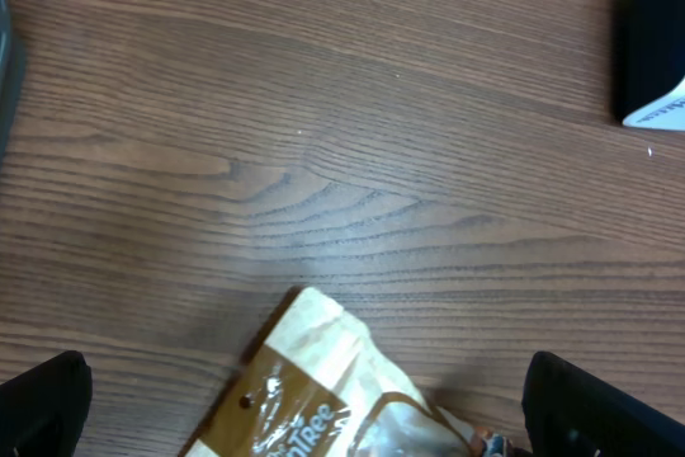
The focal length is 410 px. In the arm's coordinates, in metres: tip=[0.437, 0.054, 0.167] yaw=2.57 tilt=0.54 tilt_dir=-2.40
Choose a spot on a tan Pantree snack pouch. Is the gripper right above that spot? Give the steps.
Tan Pantree snack pouch: pixel (322, 400)
Where the gripper would land: (257, 299)
Offset right in the picture ≈ 0.039 m
Offset up in the picture ≈ -0.058 m
Picture right, in the arm's axes = (cos(yaw), sin(yaw)) = (cos(2.57), sin(2.57)) = (-0.841, 0.541)
Picture up, in the arm's axes = (-sin(yaw), cos(yaw)) = (-0.541, -0.841)
Move = offset right * picture right + offset up * picture up = 0.039 * (-0.841, 0.541) + (-0.058) * (-0.541, -0.841) = (-0.001, 0.070) m
Goal = tip + move = (0.437, 0.054) + (-0.001, 0.070) = (0.436, 0.124) m
Length of the move = sqrt((-0.001)^2 + 0.070^2) = 0.070 m
Lined up (within 0.02 m)? 0.070 >= 0.02, so no
